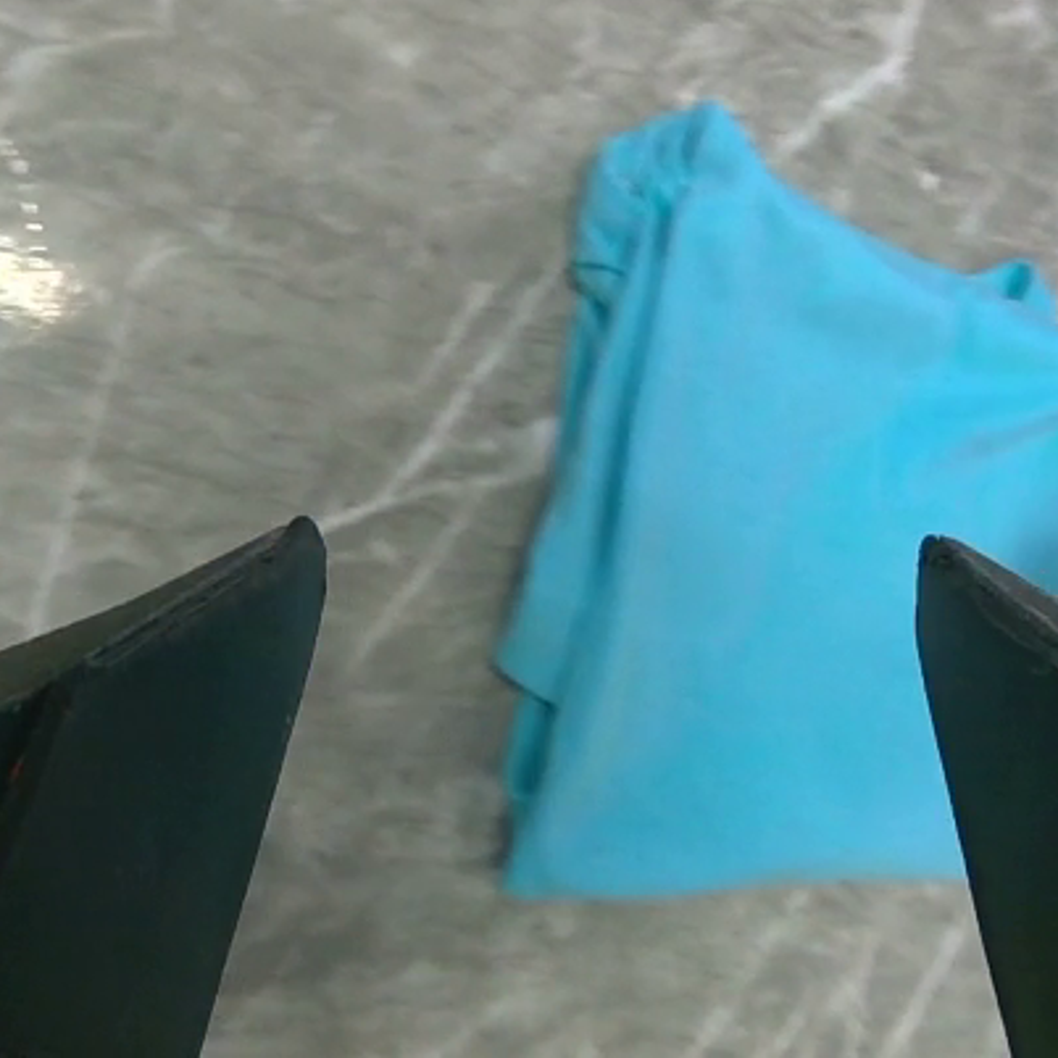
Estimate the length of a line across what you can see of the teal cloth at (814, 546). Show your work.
True span ≈ 20.1 cm
Opposite edges: (753, 883), (871, 241)
Apparent span = sqrt((871 - 753)^2 + (883 - 241)^2) = 653 px
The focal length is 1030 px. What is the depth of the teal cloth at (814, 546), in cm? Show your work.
Depth = focal length * true span / apparent span = 1030 * 20.1 / 653 = 31.7 cm
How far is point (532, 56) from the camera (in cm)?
29.2
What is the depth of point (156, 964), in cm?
10.2
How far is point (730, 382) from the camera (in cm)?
31.4
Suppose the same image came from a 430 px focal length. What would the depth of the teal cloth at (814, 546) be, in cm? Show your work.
Depth = focal length * true span / apparent span = 430 * 20.1 / 653 = 13.2 cm
